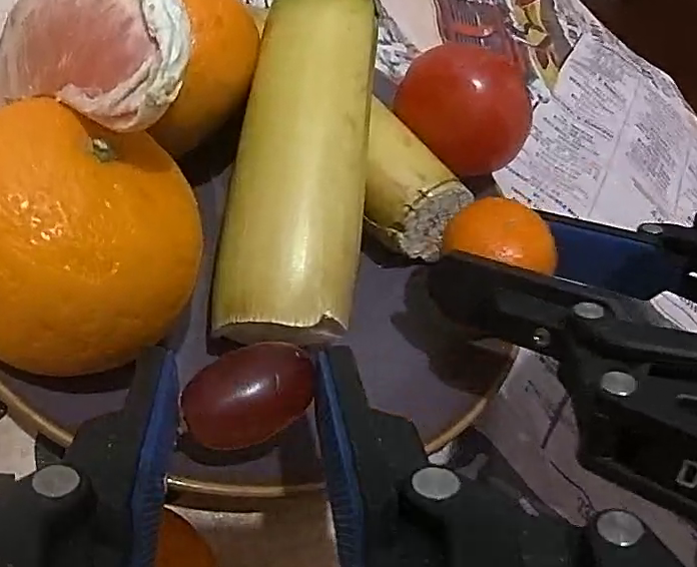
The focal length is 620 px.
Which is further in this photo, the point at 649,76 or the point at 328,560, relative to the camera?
the point at 649,76

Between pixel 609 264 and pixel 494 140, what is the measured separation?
0.06 metres

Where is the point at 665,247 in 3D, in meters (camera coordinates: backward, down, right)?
(-0.164, -0.008, 0.094)

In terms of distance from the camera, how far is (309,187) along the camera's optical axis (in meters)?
0.15

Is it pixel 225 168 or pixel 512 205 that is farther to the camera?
pixel 225 168

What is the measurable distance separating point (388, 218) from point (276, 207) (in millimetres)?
49

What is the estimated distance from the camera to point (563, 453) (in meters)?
0.19

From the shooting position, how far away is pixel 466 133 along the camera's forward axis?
0.661 feet

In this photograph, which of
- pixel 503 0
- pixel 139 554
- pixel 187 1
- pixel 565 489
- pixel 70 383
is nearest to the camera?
pixel 139 554

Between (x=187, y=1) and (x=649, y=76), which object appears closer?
(x=187, y=1)

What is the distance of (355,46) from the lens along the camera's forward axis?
0.17 meters

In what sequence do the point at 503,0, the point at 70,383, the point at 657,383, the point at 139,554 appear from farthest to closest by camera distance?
the point at 503,0 → the point at 70,383 → the point at 657,383 → the point at 139,554

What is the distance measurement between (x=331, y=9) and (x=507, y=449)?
0.14 meters

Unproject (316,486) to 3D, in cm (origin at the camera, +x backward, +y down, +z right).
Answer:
(-13.6, 4.7, -0.6)

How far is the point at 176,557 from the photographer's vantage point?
117 mm

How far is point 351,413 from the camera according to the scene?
0.10 m

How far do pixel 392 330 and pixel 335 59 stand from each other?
8.2cm

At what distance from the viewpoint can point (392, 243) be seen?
0.640 feet

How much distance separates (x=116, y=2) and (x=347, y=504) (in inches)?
4.36

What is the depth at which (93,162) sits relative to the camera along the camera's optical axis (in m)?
0.12

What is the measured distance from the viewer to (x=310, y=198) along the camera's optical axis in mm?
152

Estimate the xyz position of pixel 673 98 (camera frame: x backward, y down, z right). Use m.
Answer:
(-0.351, -0.112, 0.218)

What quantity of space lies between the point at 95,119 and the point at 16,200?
0.079 feet
